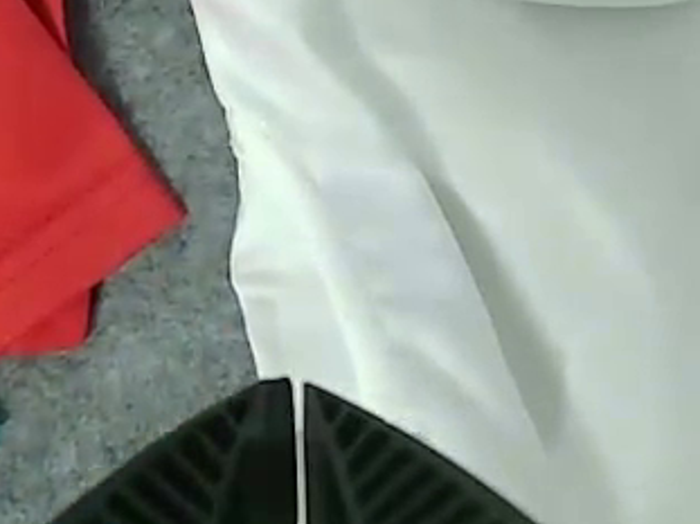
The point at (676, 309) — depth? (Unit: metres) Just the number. 0.220
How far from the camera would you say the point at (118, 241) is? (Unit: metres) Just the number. 0.216
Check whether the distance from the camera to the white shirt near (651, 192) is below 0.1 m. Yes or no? No.
